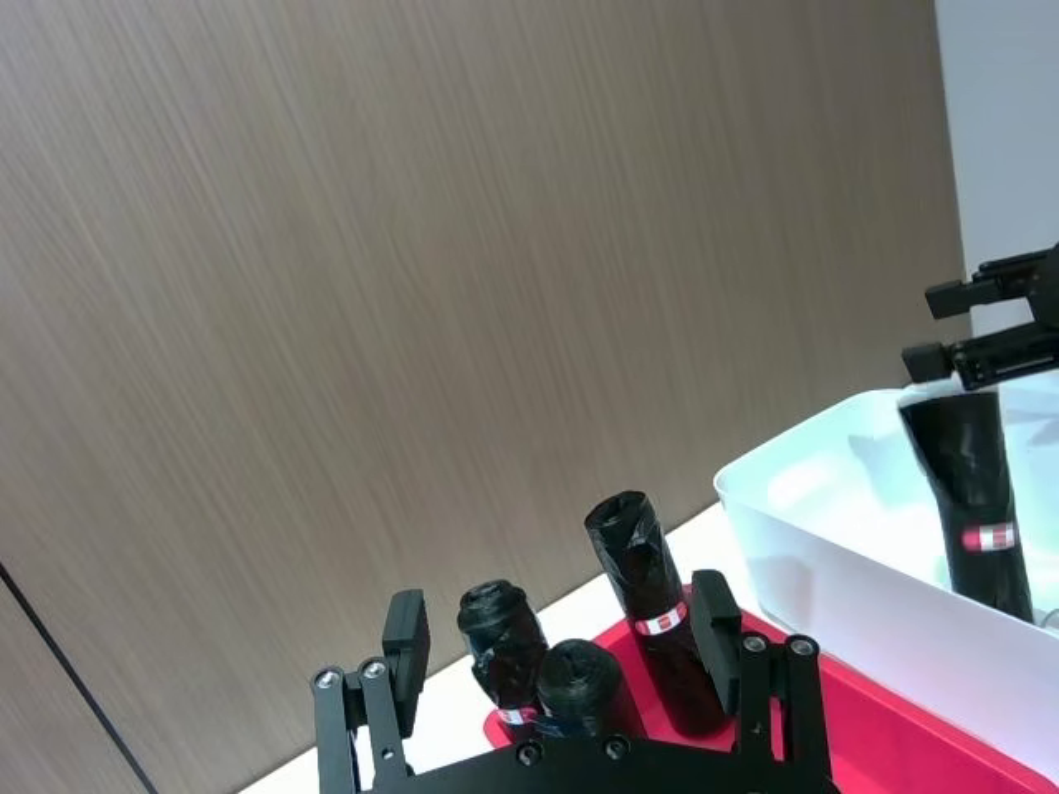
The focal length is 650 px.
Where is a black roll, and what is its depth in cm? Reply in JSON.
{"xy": [622, 525], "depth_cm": 38.9}
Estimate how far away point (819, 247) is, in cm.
70.2
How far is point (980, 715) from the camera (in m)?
0.343
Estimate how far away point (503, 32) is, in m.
0.525
